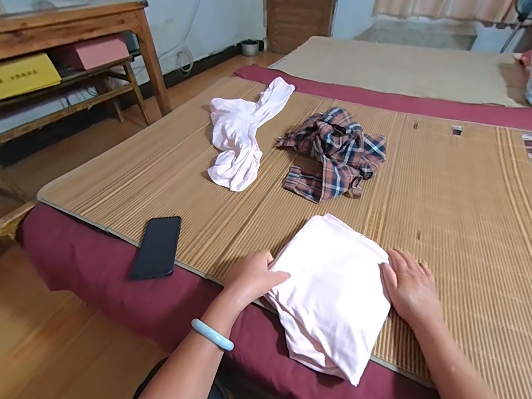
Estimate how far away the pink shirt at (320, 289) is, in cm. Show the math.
Opposite edges: (350, 227), (295, 360)
Actual size parallel to the image plane: about 28.3 cm
Size in the image = sqrt((350 - 295)^2 + (360 - 227)^2) = 144 px
Focal length: about 250 px
Distance = focal length * actual size / size in the image = 250 * 28.3 / 144 = 49.1 cm
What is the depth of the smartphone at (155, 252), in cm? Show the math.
Opposite edges: (160, 217), (150, 279)
Actual size parallel to the image plane: about 14.0 cm
Size in the image = sqrt((160 - 150)^2 + (279 - 217)^2) = 63 px
Distance = focal length * actual size / size in the image = 250 * 14.0 / 63 = 55.6 cm
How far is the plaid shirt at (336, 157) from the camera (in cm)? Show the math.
Opposite edges: (276, 146), (386, 146)
Actual size parallel to the image plane: about 33.2 cm
Size in the image = 386 - 276 = 110 px
Distance = focal length * actual size / size in the image = 250 * 33.2 / 110 = 75.5 cm
